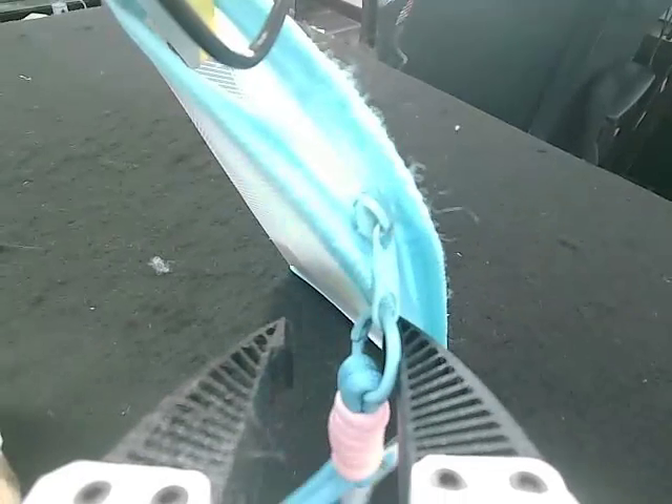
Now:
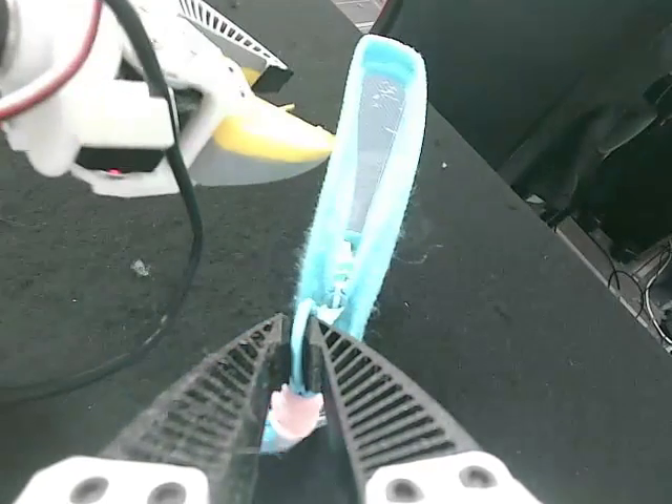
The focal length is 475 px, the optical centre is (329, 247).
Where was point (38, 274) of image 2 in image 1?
[49, 289]
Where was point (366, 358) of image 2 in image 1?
on the gripper
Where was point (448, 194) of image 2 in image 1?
[471, 151]
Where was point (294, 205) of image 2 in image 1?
hidden
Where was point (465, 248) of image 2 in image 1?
[505, 194]
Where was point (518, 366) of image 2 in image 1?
[605, 295]
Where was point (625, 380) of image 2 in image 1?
out of view
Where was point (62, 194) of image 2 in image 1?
[68, 214]
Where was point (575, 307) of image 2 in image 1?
[646, 228]
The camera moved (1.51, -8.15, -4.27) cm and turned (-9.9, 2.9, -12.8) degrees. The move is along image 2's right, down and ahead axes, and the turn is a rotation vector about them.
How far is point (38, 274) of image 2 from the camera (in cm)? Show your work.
In image 1: (49, 289)
Lens distortion: small
Without the rotation = (49, 289) rotated by (9.9, -2.9, 12.8) degrees = (19, 139)
Disparity in y = 139 − 274 = -135 px
Pixels from centre = 139 − 247 = -108 px
Depth = (focal length × move down − pixels from centre × move ahead) ÷ disparity = (475 × (-8.15) − (-108) × (-4.27)) ÷ (-135) = (-3871.25 − 461.16) ÷ (-135) = -4332.41 ÷ (-135) = 32.1 cm
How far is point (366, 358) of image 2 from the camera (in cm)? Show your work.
In image 1: it moves with the camera, so can't triangulate
Depth ≈ 11.1 cm
